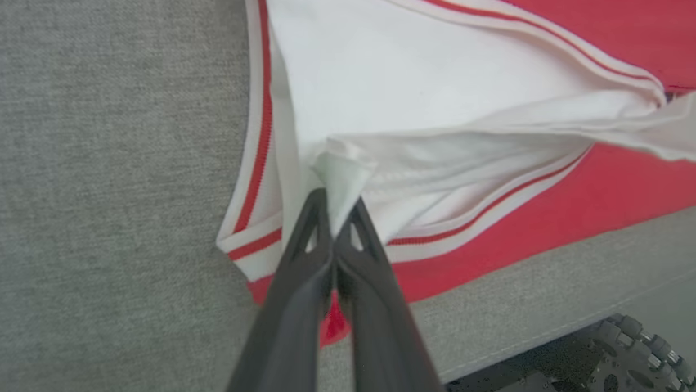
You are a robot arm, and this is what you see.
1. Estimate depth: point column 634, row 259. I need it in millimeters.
219 millimeters
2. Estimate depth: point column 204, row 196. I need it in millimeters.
131 millimeters
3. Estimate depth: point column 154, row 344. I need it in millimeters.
130 millimeters
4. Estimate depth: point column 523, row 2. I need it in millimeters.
169 millimeters
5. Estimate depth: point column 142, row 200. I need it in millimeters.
124 millimeters
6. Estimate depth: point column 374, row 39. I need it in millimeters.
140 millimeters
